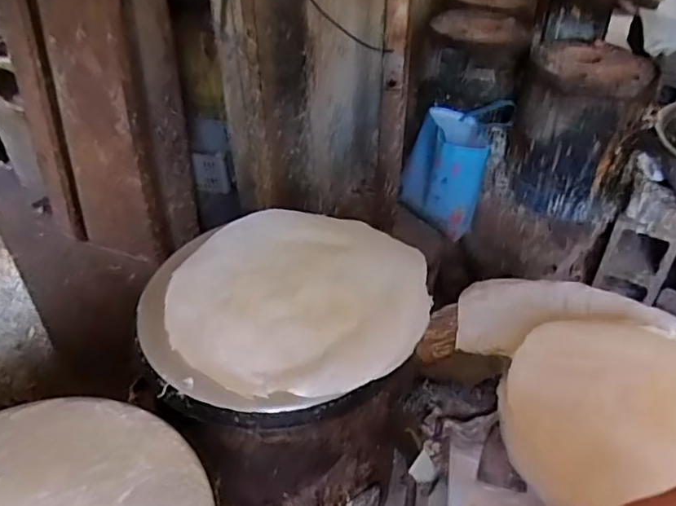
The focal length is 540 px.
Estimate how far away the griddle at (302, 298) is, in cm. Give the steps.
Endpoints: (136, 308), (432, 306)
Real span ≈ 42.3 cm
Span in the image = sqrt((432 - 136)^2 + (308 - 306)^2) = 296 px
Distance from the camera = focal length * real span / span in the image = 540 * 42.3 / 296 = 77.2 cm
